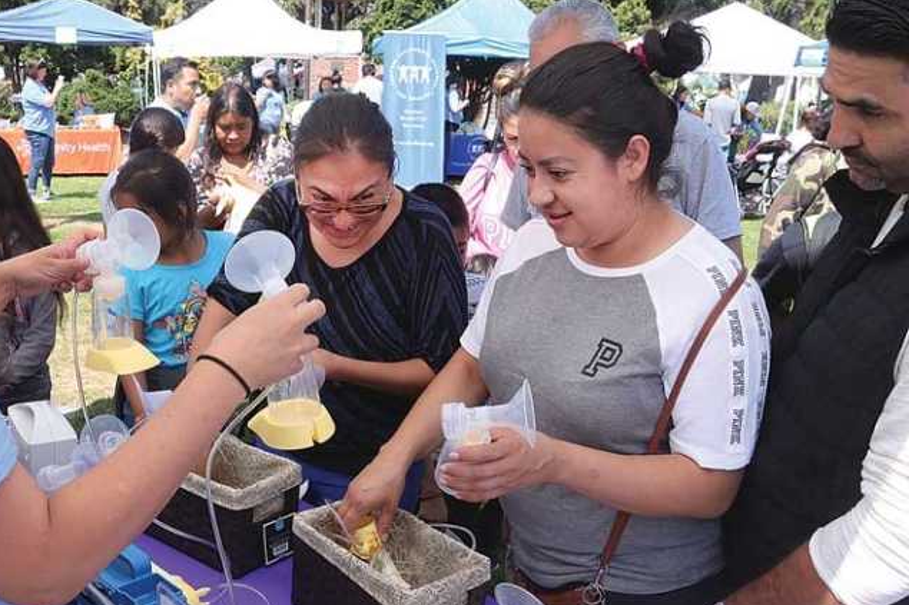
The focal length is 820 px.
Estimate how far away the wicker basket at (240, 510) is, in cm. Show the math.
Opposite edges: (175, 493), (291, 551)
Physical span ≈ 27.1 cm
Span in pixels = √((291 - 175)² + (551 - 493)²) = 130 px
Depth = focal length × physical span / span in pixels = 820 × 27.1 / 130 = 170.9 cm
